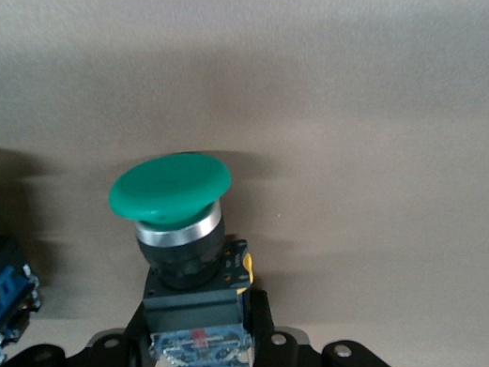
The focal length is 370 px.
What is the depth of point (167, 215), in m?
0.108
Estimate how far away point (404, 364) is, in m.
0.171
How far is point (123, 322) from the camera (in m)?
0.164
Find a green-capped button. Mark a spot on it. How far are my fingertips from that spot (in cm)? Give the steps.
Where the fingertips would meet: pixel (206, 311), depth ≈ 16.4 cm
Green-capped button: pixel (166, 191), depth ≈ 11.3 cm
Ahead = object depth − fingertip depth = 11.3 − 16.4 = -5.1 cm
Right of the fingertips ≈ -0.9 cm
Down from the fingertips ≈ -5.7 cm
Distance = √(ahead² + right² + down²) = √((-5.1)² + (-0.9)² + (-5.7)²) = 7.7 cm
